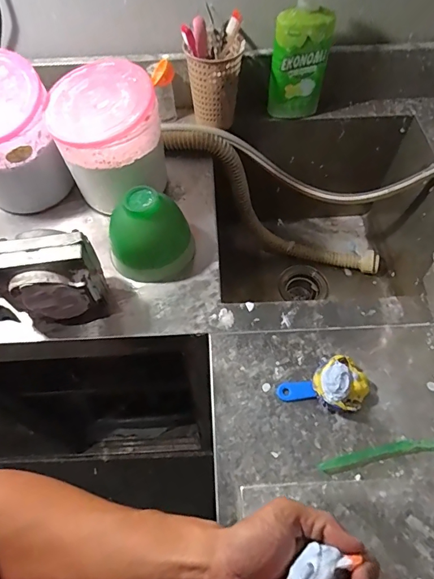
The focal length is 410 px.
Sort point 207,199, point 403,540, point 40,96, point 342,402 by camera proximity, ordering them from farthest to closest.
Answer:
1. point 207,199
2. point 40,96
3. point 342,402
4. point 403,540

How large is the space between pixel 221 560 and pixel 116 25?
0.957 m

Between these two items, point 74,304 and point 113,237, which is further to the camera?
point 113,237

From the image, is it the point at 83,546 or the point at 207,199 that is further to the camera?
the point at 207,199

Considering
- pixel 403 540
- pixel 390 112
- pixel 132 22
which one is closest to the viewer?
pixel 403 540

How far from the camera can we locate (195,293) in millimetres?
586

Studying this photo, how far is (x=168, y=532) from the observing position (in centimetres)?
33.0

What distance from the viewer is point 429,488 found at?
0.439 meters

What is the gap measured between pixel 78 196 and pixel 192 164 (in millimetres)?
204

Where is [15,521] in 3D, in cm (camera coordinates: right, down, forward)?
(-16.1, 18.4, 32.5)

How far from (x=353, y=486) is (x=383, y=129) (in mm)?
651

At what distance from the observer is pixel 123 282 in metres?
0.598

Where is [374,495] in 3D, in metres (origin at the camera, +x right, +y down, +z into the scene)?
(0.167, 0.217, 0.435)

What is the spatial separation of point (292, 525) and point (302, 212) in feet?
2.635

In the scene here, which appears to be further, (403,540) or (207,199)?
(207,199)

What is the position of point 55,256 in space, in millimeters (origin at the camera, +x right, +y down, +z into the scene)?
(-190, -38, 475)

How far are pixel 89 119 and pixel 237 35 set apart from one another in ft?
0.953

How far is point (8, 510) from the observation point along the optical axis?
1.082 feet

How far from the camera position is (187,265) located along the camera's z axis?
1.963 feet

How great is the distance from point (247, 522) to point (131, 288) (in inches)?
14.30

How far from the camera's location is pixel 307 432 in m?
0.487

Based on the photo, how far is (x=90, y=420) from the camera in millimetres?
1128

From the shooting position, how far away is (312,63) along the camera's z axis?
672 mm
